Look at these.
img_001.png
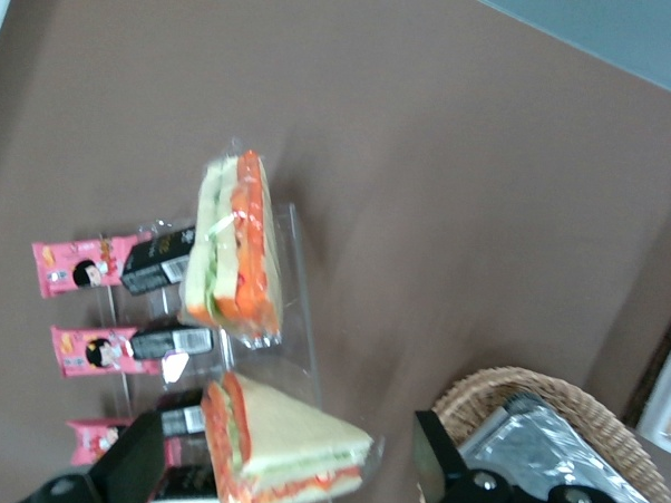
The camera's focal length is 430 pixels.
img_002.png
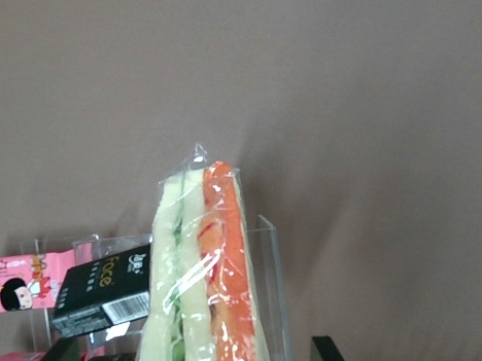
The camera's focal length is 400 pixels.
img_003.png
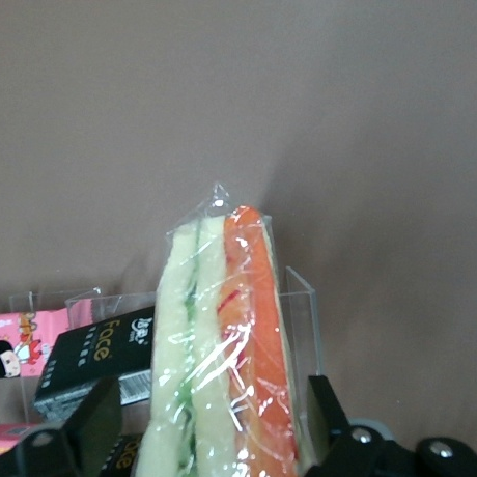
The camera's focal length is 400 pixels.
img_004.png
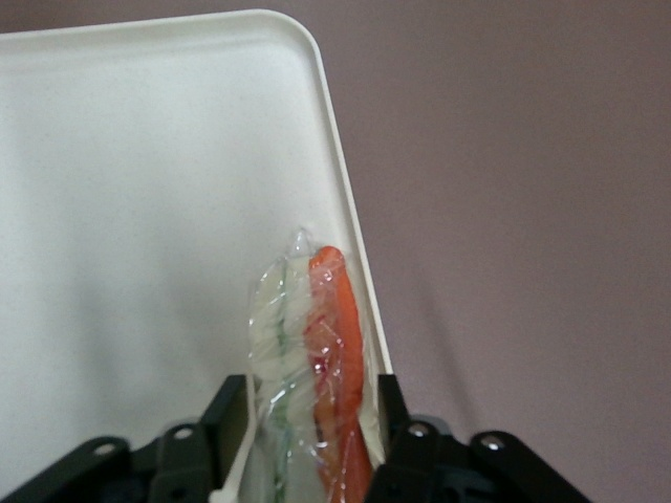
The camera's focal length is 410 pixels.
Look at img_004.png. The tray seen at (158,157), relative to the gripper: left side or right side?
left

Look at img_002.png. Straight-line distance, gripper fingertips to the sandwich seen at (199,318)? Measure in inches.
approx. 0.7 inches

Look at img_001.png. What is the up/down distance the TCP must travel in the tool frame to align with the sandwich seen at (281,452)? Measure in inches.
3.3 inches down

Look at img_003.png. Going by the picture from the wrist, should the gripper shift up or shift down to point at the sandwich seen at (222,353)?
up

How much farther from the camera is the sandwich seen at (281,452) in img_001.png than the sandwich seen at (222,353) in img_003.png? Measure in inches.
5.5 inches

